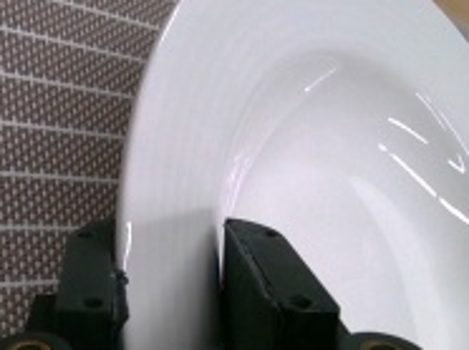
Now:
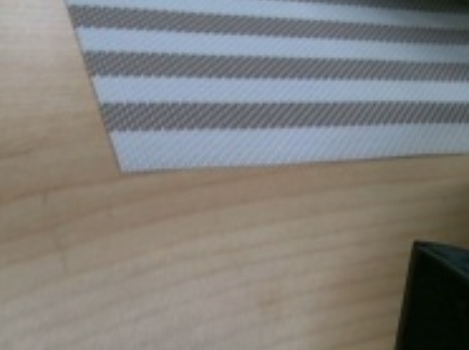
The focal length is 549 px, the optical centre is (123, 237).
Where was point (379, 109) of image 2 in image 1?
out of view
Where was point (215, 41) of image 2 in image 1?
out of view
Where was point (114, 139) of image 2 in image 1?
out of view
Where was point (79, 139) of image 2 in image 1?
out of view
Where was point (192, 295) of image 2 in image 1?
out of view
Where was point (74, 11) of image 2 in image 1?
out of view
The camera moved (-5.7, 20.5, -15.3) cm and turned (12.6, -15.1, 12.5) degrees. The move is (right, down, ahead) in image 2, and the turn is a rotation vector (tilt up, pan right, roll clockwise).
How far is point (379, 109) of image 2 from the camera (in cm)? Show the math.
Same point in image 1: out of view, so can't triangulate
Depth ≈ 19.8 cm
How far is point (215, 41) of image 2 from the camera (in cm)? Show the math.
Same point in image 1: out of view, so can't triangulate
Depth ≈ 19.3 cm
